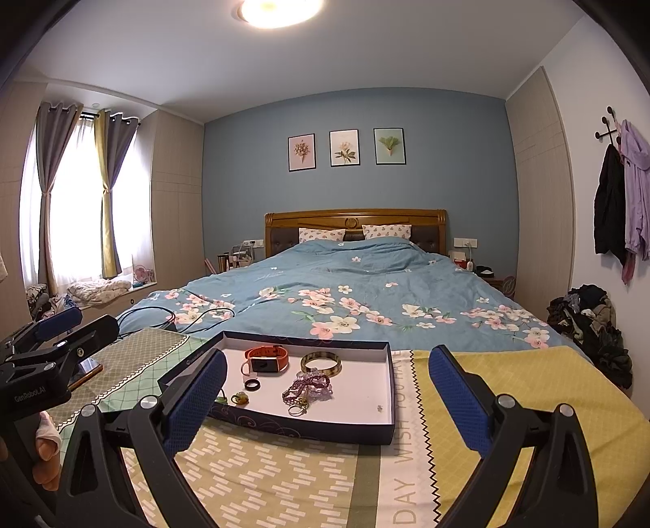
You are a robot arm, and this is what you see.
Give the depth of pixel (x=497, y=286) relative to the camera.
209.9 cm
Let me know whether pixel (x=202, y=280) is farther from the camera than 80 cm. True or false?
true
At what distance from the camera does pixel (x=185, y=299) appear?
104.0 cm
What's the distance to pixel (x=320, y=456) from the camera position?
20.3 cm
